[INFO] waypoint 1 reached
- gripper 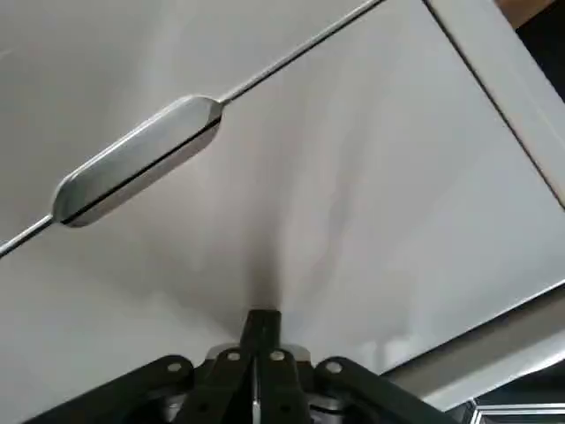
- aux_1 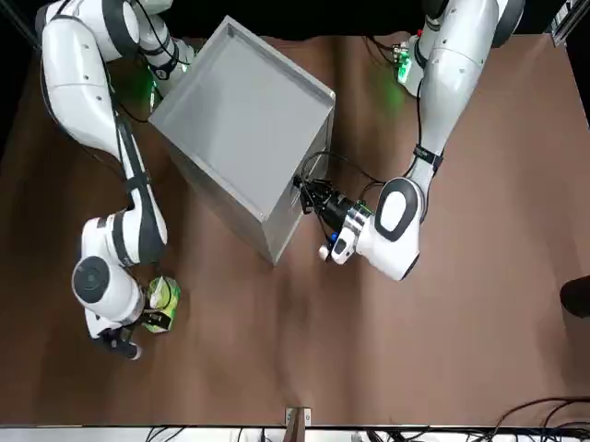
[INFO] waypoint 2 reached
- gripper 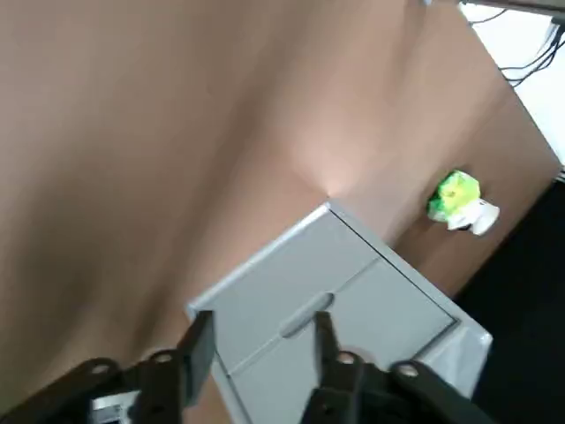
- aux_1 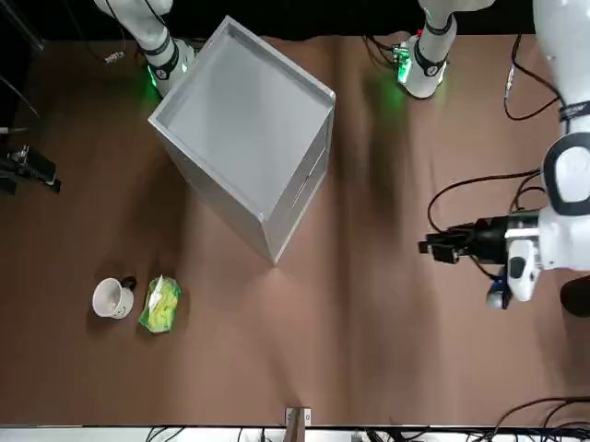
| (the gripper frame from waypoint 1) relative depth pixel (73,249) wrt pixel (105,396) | 7.0 cm |
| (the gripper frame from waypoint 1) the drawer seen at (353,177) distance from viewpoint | 14.6 cm |
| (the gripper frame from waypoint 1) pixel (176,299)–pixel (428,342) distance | 11.8 cm |
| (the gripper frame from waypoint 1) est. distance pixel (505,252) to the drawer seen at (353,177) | 7.4 cm |
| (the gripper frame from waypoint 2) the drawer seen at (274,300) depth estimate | 56.5 cm |
